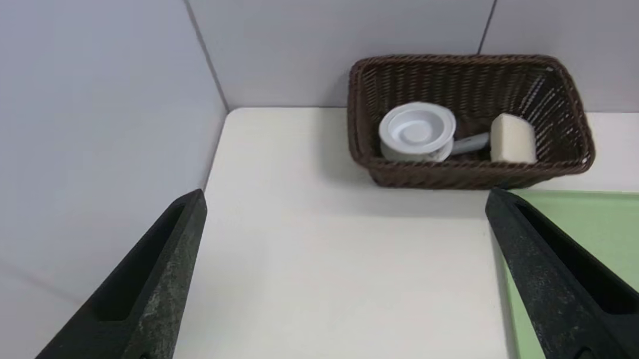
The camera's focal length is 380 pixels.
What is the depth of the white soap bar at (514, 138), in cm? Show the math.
Real span ≈ 5.8 cm
Opposite edges: (490, 138), (534, 138)
Span in the image = 534 − 490 = 44 px
Distance from the camera = focal length × real span ÷ span in the image = 380 × 5.8 ÷ 44 = 50.1 cm
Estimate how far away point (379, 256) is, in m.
0.512
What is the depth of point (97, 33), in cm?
36.0
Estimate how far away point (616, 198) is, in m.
0.517
